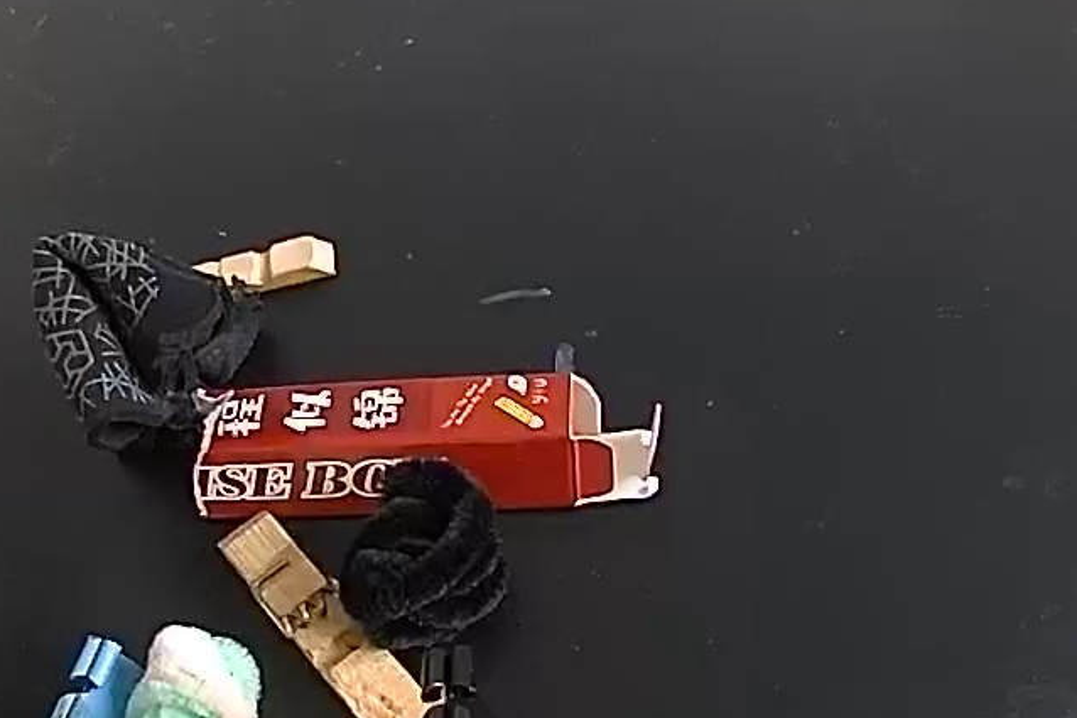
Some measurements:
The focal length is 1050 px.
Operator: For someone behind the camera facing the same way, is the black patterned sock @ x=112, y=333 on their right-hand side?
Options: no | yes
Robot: no
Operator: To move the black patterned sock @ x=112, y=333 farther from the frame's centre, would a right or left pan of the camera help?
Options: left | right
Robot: right
